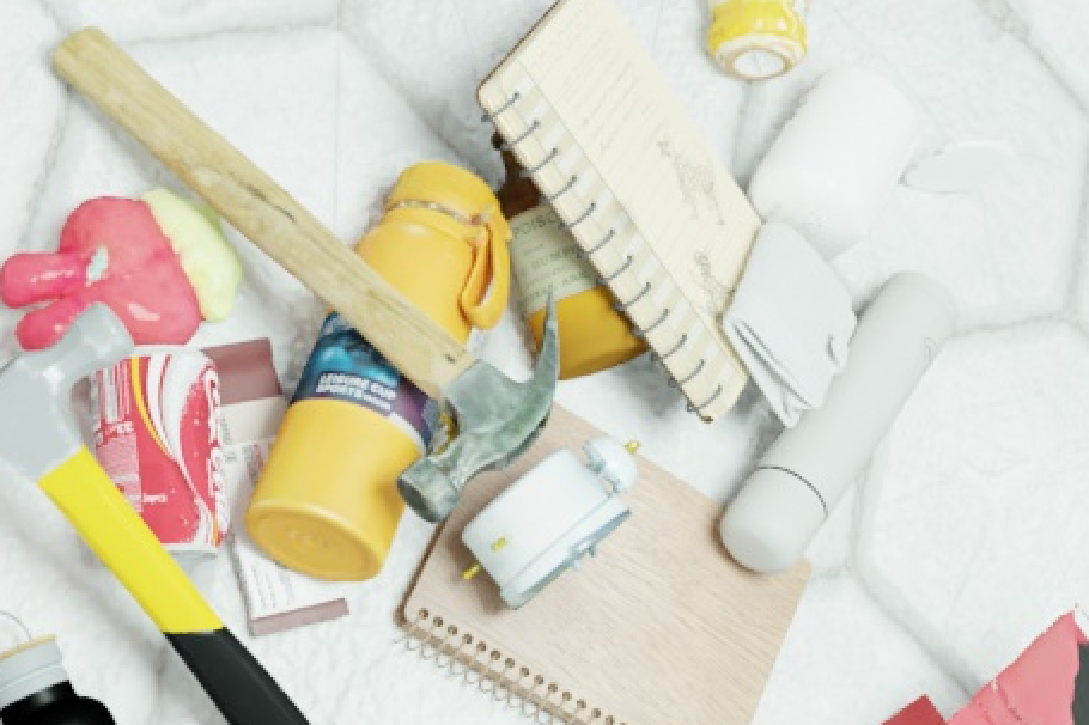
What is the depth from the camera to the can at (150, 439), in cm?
111.5
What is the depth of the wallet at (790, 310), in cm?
126.4
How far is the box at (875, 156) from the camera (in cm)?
134.2
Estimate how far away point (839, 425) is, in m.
1.266
